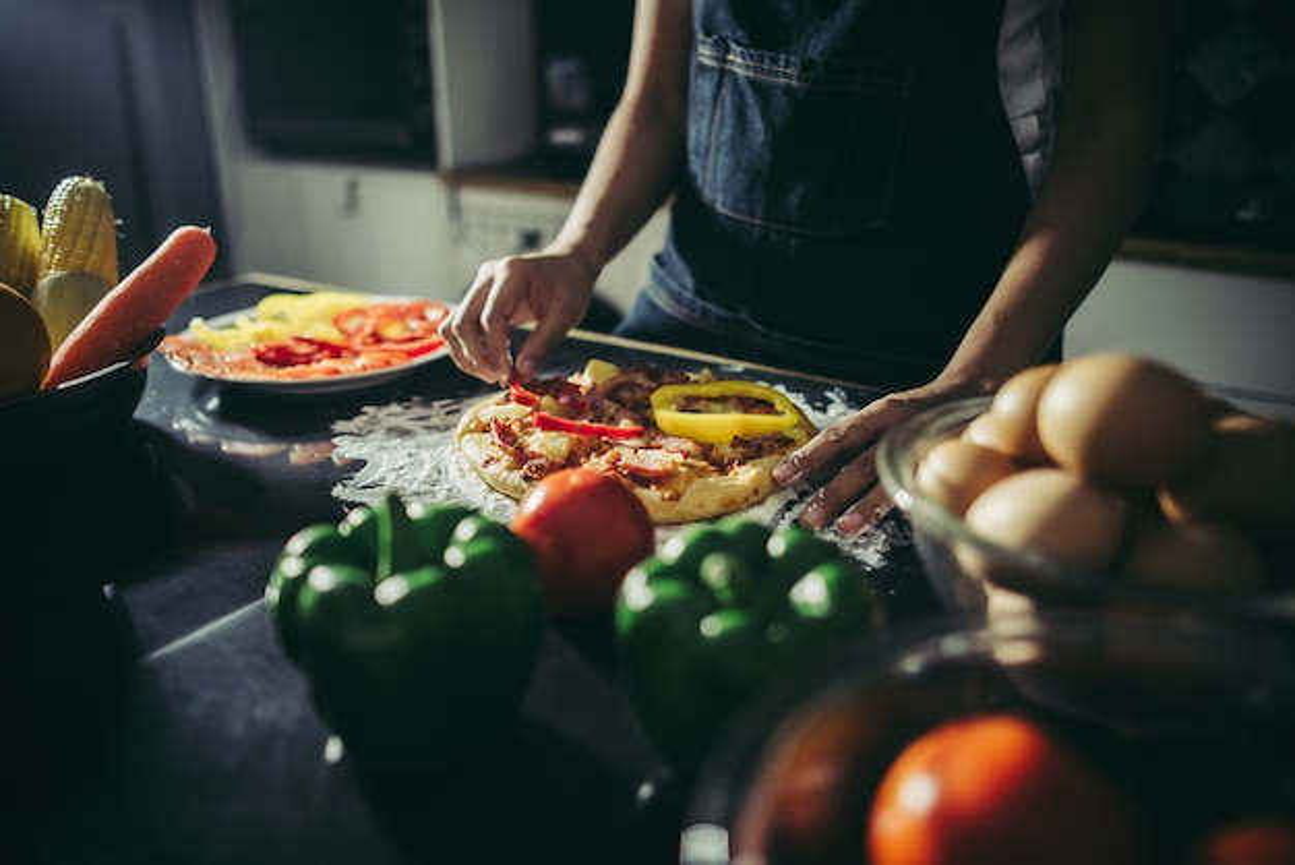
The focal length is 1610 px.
measured depth of the pizza crust at (654, 499):
933 mm
dist the pizza crust at (654, 499) to the corn cob at (75, 255):
375 mm
straight-line distance the homemade pizza at (638, 435) to the point at (220, 619):
313 mm
